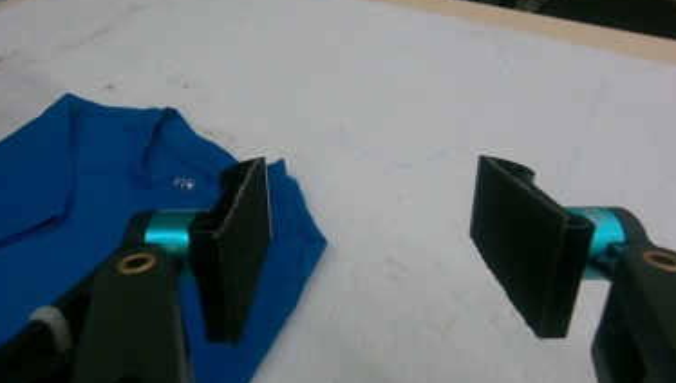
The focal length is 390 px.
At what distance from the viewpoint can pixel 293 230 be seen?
219 mm

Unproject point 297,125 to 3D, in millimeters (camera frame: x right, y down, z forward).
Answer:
(-31, -50, 294)

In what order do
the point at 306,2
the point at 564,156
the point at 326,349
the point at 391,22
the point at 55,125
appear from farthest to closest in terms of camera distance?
the point at 306,2
the point at 391,22
the point at 55,125
the point at 564,156
the point at 326,349

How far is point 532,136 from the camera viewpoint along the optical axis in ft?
0.870

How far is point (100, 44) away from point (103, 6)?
10.8 cm

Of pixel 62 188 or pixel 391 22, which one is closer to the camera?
pixel 62 188

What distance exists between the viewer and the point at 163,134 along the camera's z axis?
0.960 feet

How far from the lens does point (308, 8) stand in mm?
424

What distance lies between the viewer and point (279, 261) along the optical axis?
0.209 m

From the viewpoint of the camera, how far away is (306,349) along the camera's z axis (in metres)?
0.186

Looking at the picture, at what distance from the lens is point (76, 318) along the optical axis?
66 millimetres

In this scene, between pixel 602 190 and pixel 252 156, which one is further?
pixel 252 156

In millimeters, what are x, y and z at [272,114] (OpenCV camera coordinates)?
(-52, -60, 306)

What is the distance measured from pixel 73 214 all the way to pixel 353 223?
0.597 feet

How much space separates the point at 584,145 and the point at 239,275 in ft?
0.837

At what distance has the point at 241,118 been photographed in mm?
306

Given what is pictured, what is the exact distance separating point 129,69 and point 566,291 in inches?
16.01

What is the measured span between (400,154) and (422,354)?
131 millimetres

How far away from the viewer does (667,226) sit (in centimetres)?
21.2

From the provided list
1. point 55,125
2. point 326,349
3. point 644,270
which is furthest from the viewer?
point 55,125

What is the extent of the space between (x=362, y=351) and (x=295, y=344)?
0.105 ft

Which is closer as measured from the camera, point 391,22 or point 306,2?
point 391,22

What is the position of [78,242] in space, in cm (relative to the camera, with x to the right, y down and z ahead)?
(-15.7, 3.1, 23.5)
